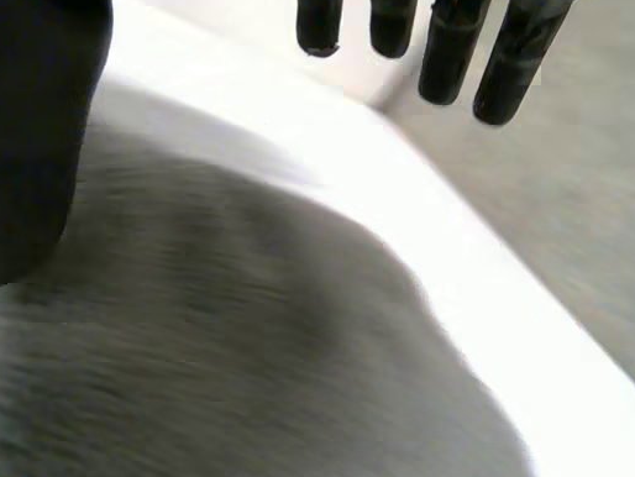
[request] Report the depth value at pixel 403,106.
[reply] 813 millimeters
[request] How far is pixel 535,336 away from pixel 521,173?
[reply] 269 millimeters
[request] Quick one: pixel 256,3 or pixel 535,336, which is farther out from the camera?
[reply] pixel 256,3
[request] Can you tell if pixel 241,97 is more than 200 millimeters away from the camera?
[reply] yep
